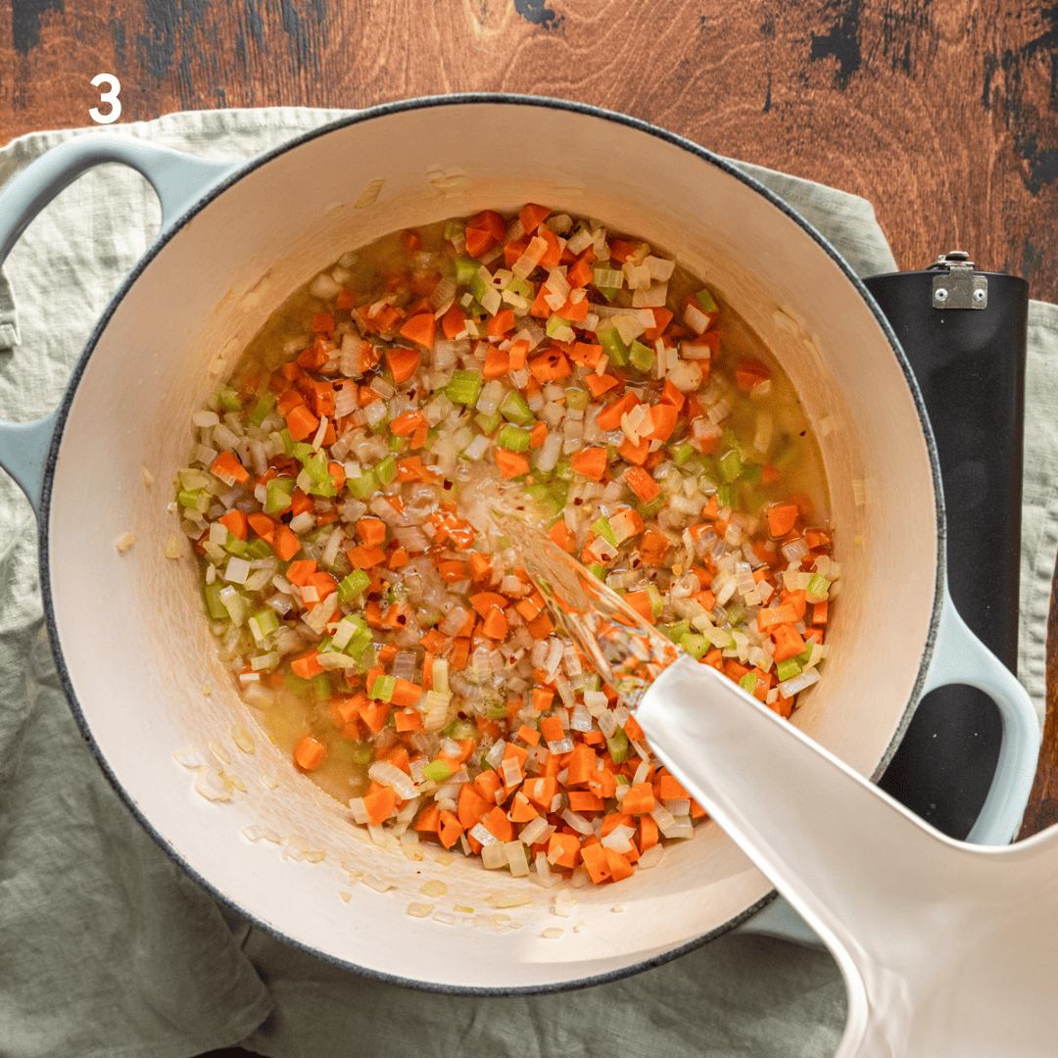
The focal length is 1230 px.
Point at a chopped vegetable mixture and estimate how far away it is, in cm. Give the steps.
Position in the image: (440, 580)
Edge pixels: (440, 844), (562, 215)
Apparent span = sqrt((562 - 440)^2 + (844 - 215)^2) = 641 px
Physical span ≈ 21.7 cm
Distance = focal length * physical span / apparent span = 1230 * 21.7 / 641 = 41.6 cm
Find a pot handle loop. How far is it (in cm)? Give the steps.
Position in the image: (1008, 765)
Edge pixels: (815, 942), (1015, 679)
Apparent span = sqrt((1015 - 815)^2 + (942 - 679)^2) = 330 px
Physical span ≈ 9.3 cm
Distance = focal length * physical span / apparent span = 1230 * 9.3 / 330 = 34.7 cm
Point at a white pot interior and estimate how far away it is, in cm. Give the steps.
Position in the image: (168, 604)
Edge pixels: (122, 782), (815, 242)
Apparent span = sqrt((815 - 122)^2 + (782 - 242)^2) = 879 px
Physical span ≈ 27.3 cm
Distance = focal length * physical span / apparent span = 1230 * 27.3 / 879 = 38.2 cm
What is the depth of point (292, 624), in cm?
41.9
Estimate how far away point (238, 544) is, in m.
0.415
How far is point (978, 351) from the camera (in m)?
0.385
